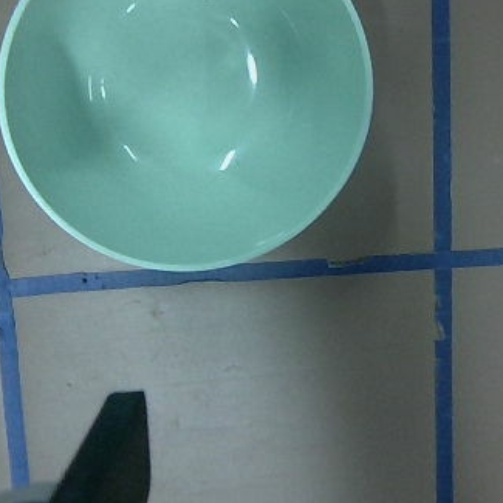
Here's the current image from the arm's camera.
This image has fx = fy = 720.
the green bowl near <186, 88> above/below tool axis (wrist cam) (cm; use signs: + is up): 6.3
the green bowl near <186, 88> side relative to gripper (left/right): left
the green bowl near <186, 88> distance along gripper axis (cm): 21.0
